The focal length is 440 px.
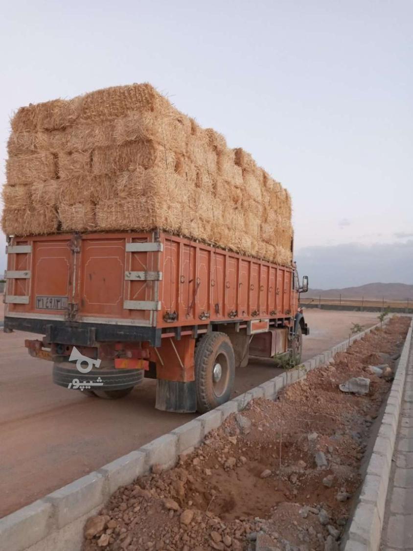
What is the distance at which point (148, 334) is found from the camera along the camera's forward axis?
5.52m

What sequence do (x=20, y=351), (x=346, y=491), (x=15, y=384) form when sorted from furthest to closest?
(x=20, y=351) → (x=15, y=384) → (x=346, y=491)

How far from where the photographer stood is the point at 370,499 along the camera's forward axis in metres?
3.63

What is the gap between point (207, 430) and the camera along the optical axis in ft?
18.0

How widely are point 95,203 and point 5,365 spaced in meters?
6.25

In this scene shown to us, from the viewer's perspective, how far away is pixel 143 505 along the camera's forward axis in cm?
370

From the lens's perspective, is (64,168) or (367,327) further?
(367,327)

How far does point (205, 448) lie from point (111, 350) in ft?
5.85

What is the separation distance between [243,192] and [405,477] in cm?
549

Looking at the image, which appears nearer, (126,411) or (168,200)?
(168,200)

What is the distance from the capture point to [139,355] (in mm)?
5848

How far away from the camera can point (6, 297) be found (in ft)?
22.0

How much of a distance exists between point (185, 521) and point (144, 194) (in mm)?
3799

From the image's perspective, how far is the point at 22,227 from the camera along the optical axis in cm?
663

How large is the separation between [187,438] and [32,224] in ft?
12.6

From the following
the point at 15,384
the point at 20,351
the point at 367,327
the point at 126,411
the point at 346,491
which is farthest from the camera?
the point at 367,327

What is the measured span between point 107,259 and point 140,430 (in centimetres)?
241

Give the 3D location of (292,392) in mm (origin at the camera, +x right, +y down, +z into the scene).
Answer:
(1561, 2116, 7992)

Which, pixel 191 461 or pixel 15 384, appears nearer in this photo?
pixel 191 461

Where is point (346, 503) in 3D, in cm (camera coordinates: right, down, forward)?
(132, 215, 415)

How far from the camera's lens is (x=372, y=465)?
14.3ft

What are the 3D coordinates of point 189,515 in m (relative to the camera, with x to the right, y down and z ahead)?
(-0.14, 1.96, 3.58)

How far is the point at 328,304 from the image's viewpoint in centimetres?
5650
